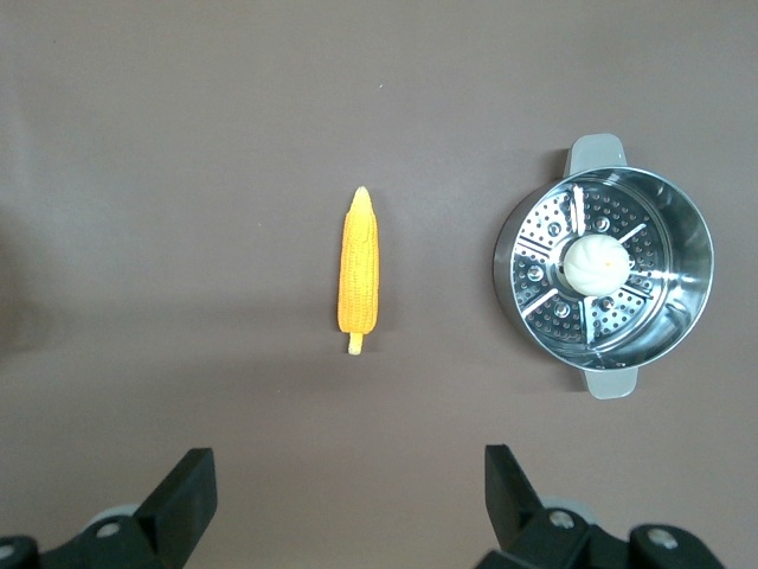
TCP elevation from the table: 433mm
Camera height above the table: 591mm
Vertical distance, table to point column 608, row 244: 37mm
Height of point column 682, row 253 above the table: 35mm
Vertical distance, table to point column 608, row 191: 20mm
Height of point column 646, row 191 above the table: 43mm
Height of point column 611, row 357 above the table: 34mm
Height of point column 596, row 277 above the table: 39mm
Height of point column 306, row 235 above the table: 0mm
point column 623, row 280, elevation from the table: 35mm
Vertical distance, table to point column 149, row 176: 0mm
